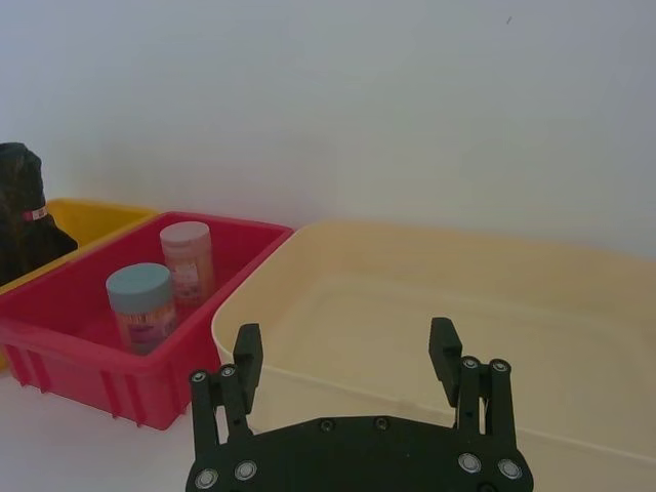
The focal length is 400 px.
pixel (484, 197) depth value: 412 millimeters.
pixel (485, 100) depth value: 373 millimeters.
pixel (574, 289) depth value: 404 millimeters.
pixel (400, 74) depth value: 385 millimeters.
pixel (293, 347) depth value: 381 millimeters.
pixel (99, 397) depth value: 300 millimeters.
